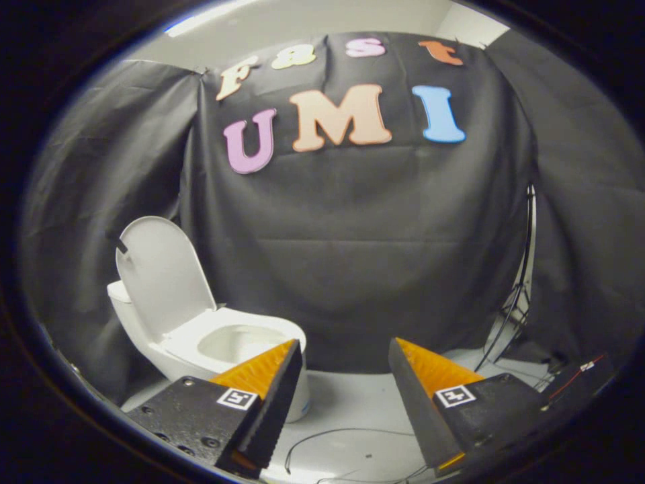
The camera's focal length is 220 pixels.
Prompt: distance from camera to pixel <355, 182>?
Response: 0.672 metres

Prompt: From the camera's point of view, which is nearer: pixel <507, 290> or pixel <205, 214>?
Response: pixel <507, 290>

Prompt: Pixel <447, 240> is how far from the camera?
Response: 0.604 metres

